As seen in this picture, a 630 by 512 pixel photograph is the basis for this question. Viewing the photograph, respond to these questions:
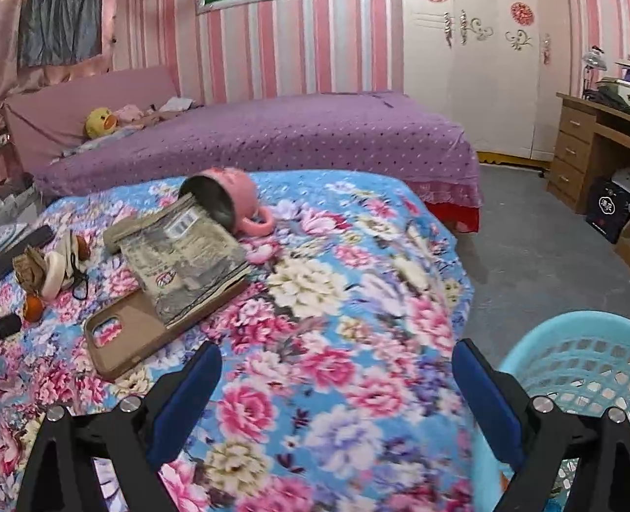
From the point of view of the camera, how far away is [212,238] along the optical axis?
26.5 centimetres

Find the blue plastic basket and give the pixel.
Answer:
(628, 375)

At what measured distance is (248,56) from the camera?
2.394 meters

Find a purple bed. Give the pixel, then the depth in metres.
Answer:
(261,140), 0.939 metres

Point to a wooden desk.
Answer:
(618,164)

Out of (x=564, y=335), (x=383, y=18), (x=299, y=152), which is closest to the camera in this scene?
(x=564, y=335)

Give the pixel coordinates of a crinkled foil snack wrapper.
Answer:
[187, 257]

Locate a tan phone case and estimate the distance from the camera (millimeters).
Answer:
(124, 336), 202 millimeters

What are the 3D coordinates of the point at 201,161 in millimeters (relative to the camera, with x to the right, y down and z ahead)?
(-404, -330, 975)

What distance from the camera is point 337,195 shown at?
359mm

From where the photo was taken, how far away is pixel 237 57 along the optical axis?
94.50 inches

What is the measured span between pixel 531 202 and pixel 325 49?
218.1 centimetres

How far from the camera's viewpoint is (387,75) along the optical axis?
2396 mm

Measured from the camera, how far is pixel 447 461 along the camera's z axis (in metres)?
0.117

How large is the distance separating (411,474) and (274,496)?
67 mm

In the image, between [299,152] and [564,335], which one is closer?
[564,335]

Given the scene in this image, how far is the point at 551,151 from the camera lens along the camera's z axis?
6.397ft

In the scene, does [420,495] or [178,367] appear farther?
[178,367]

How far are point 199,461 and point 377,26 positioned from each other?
3043 mm

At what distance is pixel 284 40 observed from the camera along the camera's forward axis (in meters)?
2.293

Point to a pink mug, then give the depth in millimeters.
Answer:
[231, 199], 279 millimeters

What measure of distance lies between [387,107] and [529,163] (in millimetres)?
1733

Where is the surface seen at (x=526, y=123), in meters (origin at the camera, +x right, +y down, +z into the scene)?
(1.747, -1.115, 1.882)
